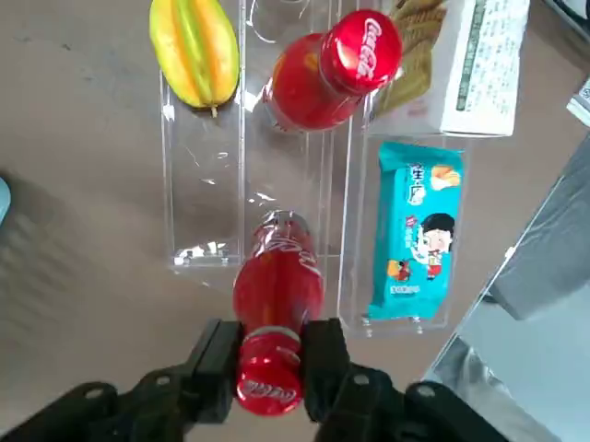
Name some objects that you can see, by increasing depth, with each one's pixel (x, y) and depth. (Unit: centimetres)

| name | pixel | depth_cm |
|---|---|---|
| white box | [458, 76] | 14.9 |
| blue snack packet | [420, 187] | 22.3 |
| clear plastic tray | [222, 173] | 38.2 |

